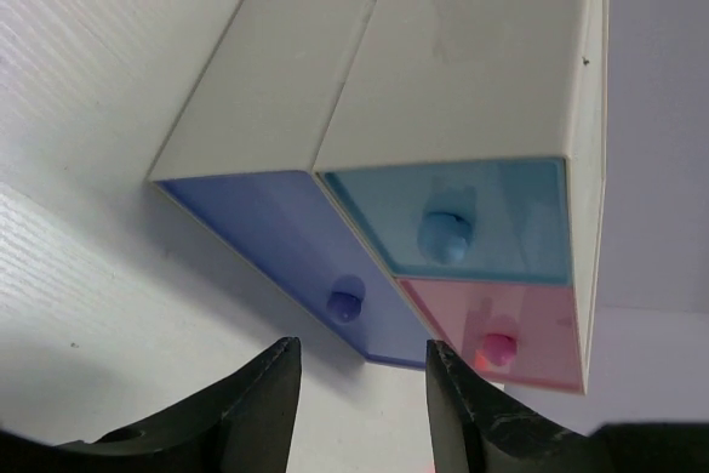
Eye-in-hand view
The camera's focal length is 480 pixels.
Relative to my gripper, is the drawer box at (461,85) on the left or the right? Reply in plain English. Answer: The drawer box at (461,85) lies to the gripper's right.
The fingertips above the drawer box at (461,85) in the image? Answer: No.
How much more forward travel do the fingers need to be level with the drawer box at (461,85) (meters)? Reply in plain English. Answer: Moving straight along its axis, the tool tip reaches the level of the drawer box at (461,85) after 0.061 meters.
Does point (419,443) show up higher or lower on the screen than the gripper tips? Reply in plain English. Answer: In the frame, point (419,443) appears lower than the gripper tips.
